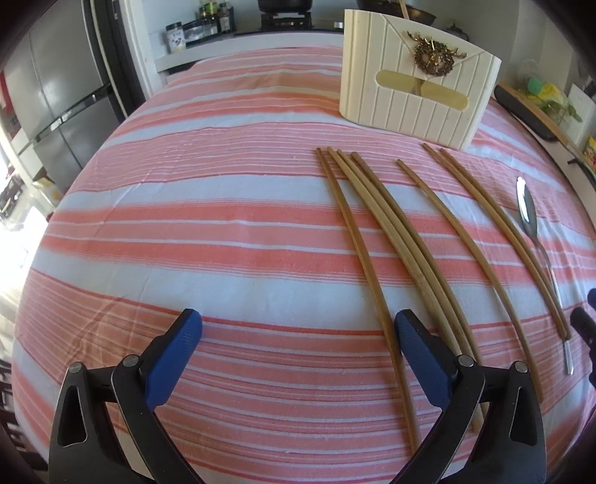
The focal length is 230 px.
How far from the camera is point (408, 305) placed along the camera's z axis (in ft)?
0.366

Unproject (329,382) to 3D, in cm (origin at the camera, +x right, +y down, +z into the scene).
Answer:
(1.6, 6.3, 9.3)

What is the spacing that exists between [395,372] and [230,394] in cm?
8.0

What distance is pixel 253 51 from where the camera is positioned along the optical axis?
45.9cm

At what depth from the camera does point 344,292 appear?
0.117 m

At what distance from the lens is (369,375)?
0.308 feet

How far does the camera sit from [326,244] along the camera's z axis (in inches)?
5.23

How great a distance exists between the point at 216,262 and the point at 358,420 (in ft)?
0.372

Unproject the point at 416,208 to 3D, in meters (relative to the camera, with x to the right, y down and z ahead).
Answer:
(0.085, -0.027, 0.146)

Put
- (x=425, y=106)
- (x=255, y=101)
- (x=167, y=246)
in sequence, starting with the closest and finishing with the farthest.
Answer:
(x=167, y=246) → (x=425, y=106) → (x=255, y=101)

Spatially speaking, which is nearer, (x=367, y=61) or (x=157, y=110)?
(x=367, y=61)

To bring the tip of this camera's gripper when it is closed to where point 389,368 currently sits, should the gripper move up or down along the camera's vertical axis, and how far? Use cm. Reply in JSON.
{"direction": "down", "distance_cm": 2.5}

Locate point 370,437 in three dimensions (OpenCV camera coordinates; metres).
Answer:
(0.035, 0.090, 0.076)

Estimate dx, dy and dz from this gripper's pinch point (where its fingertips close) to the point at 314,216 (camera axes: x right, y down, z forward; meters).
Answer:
(0.012, -0.054, 0.013)

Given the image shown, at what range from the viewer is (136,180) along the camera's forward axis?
174mm

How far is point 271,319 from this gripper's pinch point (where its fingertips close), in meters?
0.024

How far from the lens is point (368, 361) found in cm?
9.8

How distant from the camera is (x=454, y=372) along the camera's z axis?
2.23 inches

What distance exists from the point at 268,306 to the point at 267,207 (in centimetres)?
6.5

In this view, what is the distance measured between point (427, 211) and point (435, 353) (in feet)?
0.358

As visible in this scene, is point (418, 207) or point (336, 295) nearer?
point (336, 295)

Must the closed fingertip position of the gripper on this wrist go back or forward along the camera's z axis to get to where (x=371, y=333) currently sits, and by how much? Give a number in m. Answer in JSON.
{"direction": "back", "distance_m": 0.025}

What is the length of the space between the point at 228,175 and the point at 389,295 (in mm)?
141

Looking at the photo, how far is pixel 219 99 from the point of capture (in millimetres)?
253

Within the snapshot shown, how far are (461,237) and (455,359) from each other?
0.334 ft

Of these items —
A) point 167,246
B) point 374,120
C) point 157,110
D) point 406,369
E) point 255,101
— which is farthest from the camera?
point 157,110

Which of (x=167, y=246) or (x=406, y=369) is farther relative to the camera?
(x=167, y=246)
